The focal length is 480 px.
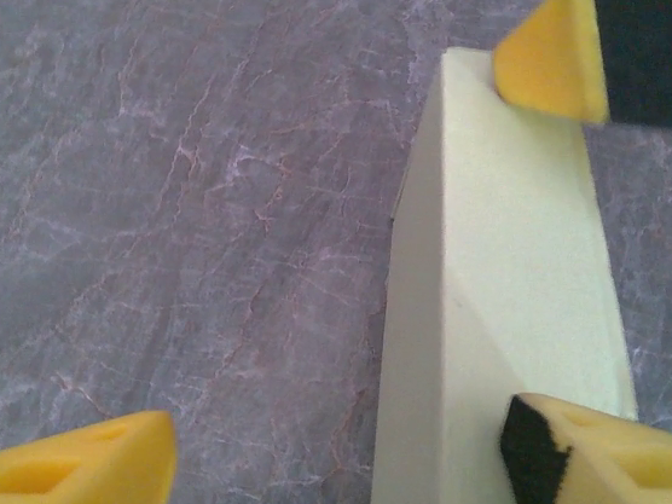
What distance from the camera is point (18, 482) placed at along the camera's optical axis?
7.1 centimetres

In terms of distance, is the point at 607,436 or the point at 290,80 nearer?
the point at 607,436

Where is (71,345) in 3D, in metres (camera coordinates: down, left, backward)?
(0.039, 0.110, -0.197)

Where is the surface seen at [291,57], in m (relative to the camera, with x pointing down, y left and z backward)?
(-0.120, 0.027, -0.290)

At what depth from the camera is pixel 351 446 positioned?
0.612ft

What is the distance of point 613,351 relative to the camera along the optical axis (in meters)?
0.11

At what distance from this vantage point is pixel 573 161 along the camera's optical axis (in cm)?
13.2

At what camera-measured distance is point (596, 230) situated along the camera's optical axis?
122 mm

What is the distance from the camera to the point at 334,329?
0.685 ft

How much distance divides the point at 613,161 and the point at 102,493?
0.948 ft

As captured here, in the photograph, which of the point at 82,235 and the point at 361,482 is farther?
the point at 82,235

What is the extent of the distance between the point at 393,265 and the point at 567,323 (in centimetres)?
9.9

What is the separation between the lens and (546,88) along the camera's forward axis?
12.0 centimetres

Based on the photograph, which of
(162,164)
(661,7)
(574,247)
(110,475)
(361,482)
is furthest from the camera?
(162,164)

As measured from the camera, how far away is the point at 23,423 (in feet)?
0.59

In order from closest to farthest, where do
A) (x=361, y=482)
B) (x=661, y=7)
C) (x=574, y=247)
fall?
(x=661, y=7)
(x=574, y=247)
(x=361, y=482)

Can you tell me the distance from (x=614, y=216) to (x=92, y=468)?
0.856 feet

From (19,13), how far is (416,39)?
250 mm

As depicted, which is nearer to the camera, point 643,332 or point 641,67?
point 641,67

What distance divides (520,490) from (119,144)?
0.789ft

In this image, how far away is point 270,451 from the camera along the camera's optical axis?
0.18m

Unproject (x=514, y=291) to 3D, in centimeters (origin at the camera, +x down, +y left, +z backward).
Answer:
(0.9, -4.2, -11.3)

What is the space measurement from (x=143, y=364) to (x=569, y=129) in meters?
0.18
